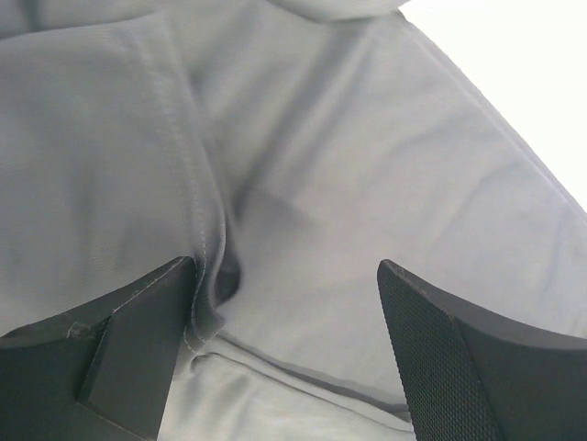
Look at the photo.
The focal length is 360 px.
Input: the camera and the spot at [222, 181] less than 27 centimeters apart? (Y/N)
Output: Y
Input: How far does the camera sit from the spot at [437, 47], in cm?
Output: That's 19.0 centimeters.
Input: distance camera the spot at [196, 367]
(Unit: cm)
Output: It's about 19.2 centimeters away.
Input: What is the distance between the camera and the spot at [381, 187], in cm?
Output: About 20.2 centimeters.
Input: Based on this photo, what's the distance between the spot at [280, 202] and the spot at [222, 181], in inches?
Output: It comes to 1.2 inches.
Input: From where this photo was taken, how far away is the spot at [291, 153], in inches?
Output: Estimated at 7.0 inches.
